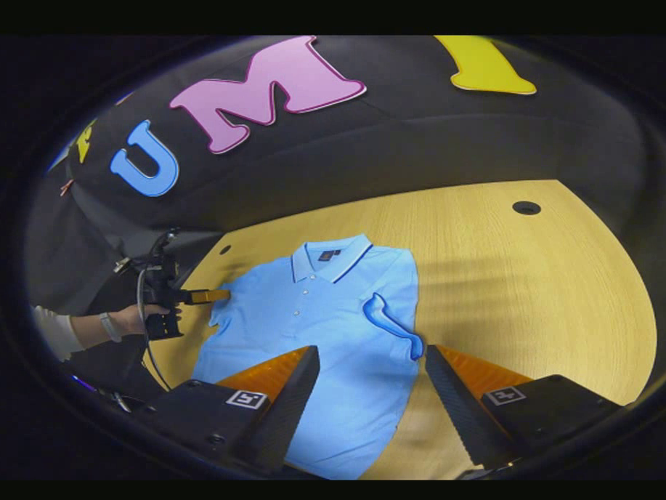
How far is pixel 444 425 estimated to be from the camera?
0.168 metres

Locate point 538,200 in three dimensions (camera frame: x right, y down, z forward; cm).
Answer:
(42.5, -12.9, 33.6)

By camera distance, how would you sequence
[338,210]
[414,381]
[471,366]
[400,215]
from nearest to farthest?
1. [471,366]
2. [414,381]
3. [400,215]
4. [338,210]

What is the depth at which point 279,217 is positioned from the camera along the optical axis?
0.734m

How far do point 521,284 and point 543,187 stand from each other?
33.9 cm

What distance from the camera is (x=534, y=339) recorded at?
0.182 m

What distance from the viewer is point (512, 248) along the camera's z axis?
293 millimetres

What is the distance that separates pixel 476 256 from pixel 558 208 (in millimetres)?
244

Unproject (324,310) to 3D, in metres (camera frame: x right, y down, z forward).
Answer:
(-0.016, 0.112, 0.368)

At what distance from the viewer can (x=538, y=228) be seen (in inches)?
11.42

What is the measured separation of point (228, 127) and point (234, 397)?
568 millimetres

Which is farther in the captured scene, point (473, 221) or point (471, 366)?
point (473, 221)

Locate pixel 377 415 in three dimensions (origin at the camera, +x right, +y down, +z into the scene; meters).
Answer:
(0.044, 0.227, 0.211)

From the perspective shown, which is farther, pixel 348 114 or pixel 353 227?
pixel 353 227

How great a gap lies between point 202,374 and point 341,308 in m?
0.361

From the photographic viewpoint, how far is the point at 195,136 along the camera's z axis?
0.449m

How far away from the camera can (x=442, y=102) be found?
319 mm

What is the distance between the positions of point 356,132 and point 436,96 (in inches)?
7.32

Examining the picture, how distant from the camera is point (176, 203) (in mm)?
630

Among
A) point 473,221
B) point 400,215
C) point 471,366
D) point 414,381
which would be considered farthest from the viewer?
point 400,215

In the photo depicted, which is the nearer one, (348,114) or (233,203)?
(348,114)

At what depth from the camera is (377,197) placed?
59.2 centimetres

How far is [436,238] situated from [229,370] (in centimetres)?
48.8
